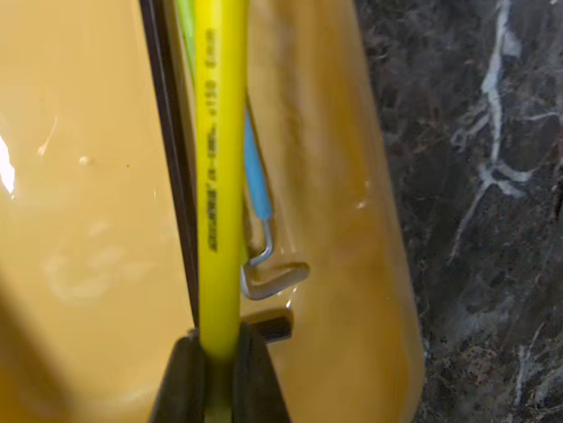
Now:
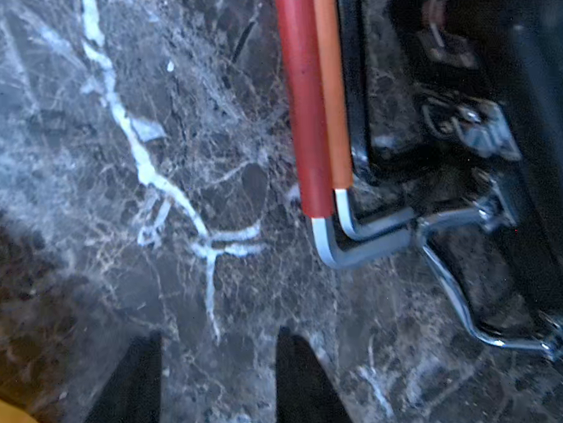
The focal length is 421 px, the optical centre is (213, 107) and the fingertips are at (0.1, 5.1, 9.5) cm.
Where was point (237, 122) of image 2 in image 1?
out of view
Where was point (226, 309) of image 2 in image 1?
[470, 236]
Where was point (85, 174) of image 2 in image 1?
[452, 59]
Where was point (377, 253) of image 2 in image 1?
out of view
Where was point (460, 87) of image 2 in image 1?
out of view
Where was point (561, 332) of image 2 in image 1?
out of view
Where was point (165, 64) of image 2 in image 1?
out of view
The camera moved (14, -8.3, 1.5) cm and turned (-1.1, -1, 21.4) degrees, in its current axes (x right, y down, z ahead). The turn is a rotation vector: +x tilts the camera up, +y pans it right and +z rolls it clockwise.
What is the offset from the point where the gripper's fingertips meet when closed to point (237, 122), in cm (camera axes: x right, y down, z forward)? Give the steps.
Match in image 1: out of view, so can't triangulate
Depth ~ 17.6 cm
Right of the camera = (x - centre x) * depth / focal length = (237 - 213) * 17.6 / 421 = 1.0 cm
Down from the camera = (y - centre y) * depth / focal length = (122 - 107) * 17.6 / 421 = 0.6 cm
From the fingertips = (right, down, depth) - fingertips = (1.0, 0.6, 17.6) - (0.1, 5.1, 9.5) = (0.9, -4.5, 8.1) cm
Between the fingers? no
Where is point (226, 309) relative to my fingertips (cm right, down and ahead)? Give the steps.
Match in image 1: (470, 236)
Lens distortion: small
With the camera's turn undone = (470, 236) rotated by (1.1, 1, -21.4) degrees = (507, 124)
Shift in x = 507 - 226 = 281 px
Pixels from centre = 507 - 213 = 294 px
Depth = (focal length * move right - pixels from centre * move ahead) / shift = (421 * 14 - 294 * 1.5) / 281 = (5894 - 441) / 281 = 5453 / 281 = 19.4 cm
Right of the camera ~ 0.6 cm
Down from the camera ~ 8.7 cm
From the fingertips = (right, down, depth) - fingertips = (0.6, 8.7, 19.4) - (0.1, 5.1, 9.5) = (0.5, 3.6, 9.9) cm
Between the fingers? no
